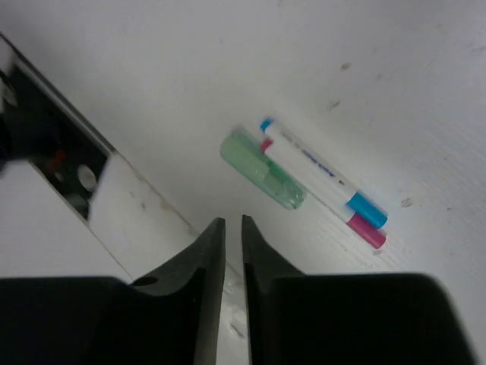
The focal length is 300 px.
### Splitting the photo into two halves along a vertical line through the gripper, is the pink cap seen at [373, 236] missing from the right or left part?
left

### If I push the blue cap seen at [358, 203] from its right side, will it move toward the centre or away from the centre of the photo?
toward the centre

